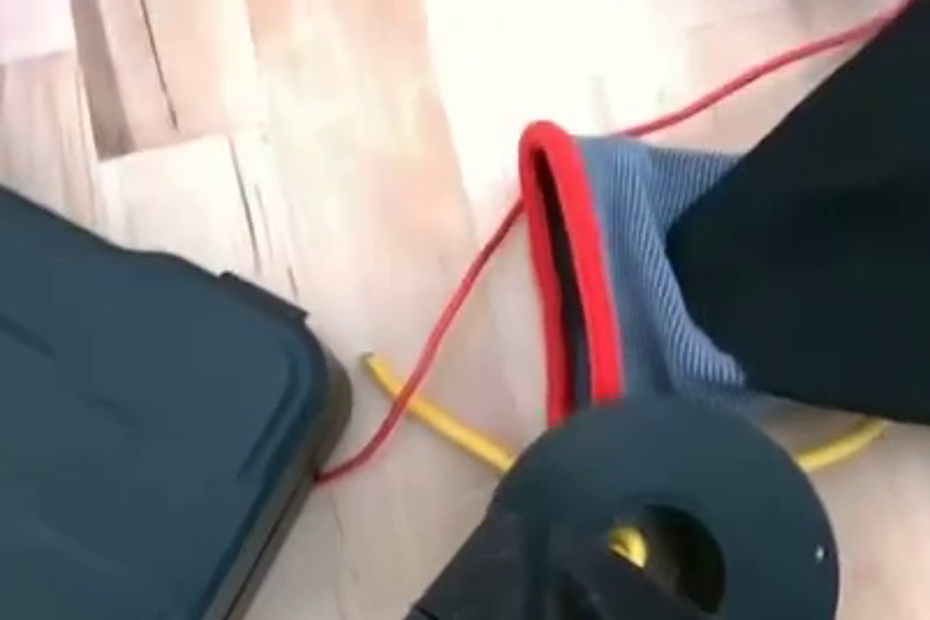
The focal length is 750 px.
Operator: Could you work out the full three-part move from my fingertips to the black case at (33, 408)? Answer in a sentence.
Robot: To land the fingertips on the black case at (33, 408), translate the gripper 0.094 metres left, 0.007 metres up and 0.039 metres forward.
